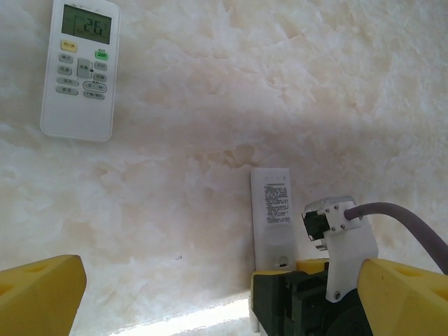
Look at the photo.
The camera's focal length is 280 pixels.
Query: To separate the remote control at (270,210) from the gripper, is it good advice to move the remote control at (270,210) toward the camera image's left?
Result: no
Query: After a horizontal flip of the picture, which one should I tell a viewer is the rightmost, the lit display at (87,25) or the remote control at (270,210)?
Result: the lit display
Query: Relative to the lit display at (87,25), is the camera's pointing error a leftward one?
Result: no
